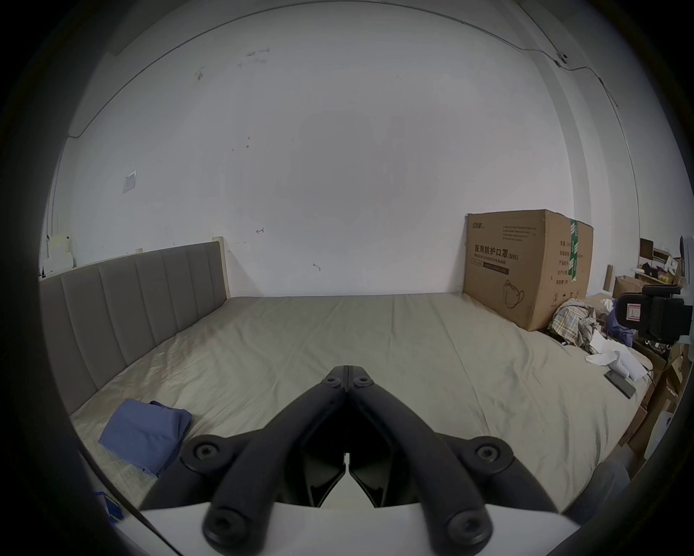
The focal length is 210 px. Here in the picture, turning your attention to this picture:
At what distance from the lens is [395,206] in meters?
1.076

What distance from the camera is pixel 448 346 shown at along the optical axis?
0.587 meters

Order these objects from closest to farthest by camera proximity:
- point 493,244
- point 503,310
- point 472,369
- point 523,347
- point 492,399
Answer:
point 492,399 < point 472,369 < point 523,347 < point 503,310 < point 493,244

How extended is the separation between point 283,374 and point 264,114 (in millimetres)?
1381

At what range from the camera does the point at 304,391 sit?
0.428 metres

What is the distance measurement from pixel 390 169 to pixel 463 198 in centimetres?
47.6

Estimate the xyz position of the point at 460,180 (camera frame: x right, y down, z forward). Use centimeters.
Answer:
(68.1, -58.9, 102.3)

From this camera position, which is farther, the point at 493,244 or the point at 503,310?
the point at 493,244

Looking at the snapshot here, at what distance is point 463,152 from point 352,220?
2.722 feet

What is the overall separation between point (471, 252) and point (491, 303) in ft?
1.116

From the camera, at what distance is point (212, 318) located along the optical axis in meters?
0.823

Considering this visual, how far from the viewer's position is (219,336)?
2.167 feet

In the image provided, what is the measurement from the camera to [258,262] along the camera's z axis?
44.93 inches

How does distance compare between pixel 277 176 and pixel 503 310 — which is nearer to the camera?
pixel 503 310

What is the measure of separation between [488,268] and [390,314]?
59.5cm

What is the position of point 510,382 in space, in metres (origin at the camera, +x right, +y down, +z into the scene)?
(0.420, 0.268, 0.374)

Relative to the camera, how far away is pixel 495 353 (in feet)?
1.669

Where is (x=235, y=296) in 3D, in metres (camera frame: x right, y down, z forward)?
(-0.718, 0.112, 1.181)

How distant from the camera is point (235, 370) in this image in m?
0.480

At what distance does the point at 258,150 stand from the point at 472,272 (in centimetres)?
146.3

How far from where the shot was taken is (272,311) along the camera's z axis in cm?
92.6

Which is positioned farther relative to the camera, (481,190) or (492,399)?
(481,190)

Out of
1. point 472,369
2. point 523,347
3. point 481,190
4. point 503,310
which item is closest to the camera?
point 472,369
